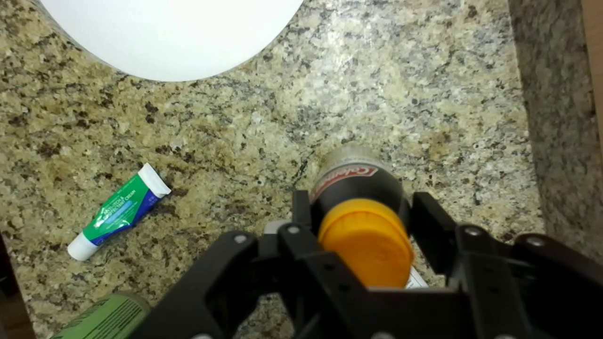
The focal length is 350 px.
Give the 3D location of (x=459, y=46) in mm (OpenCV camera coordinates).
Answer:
(138, -109, 302)

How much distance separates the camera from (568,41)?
9.33 inches

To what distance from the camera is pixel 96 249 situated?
34.6cm

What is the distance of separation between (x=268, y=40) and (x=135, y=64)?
0.429 feet

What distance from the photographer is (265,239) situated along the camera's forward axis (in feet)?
0.415

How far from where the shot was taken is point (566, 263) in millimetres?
105

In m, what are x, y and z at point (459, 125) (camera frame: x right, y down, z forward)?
(0.142, -0.042, 0.312)

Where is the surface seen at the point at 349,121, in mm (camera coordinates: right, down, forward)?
(45, -46, 320)

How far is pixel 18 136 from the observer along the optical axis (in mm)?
355

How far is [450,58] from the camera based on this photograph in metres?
0.304

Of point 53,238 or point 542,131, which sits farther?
point 53,238

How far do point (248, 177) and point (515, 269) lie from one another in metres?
0.256

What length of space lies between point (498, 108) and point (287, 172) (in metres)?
0.198

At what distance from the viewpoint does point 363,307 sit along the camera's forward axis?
0.258ft

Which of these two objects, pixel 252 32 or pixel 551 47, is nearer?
pixel 551 47

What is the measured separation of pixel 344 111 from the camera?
320 mm

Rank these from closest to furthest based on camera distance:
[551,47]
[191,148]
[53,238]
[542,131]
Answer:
[551,47] → [542,131] → [191,148] → [53,238]

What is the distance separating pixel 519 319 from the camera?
75mm

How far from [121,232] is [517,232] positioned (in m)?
0.390

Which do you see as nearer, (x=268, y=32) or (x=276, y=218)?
(x=268, y=32)

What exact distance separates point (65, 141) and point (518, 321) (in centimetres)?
40.2

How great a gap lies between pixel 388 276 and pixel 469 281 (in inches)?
1.53

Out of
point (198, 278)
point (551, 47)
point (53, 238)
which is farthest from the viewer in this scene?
point (53, 238)
